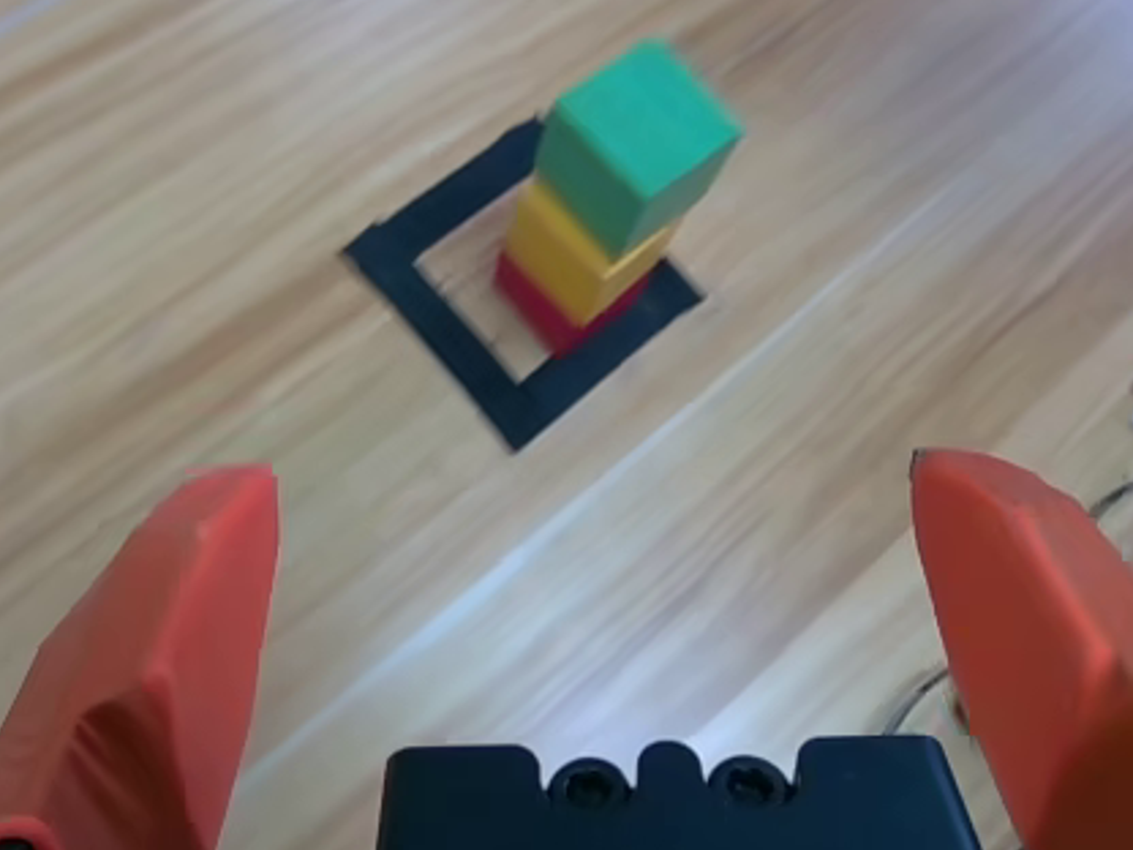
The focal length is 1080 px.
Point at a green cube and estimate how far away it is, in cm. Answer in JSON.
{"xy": [633, 145], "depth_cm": 30.2}
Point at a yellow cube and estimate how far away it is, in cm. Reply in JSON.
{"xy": [548, 246], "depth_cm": 35.1}
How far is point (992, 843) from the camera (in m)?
0.374
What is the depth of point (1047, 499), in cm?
11.6
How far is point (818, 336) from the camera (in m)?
0.428
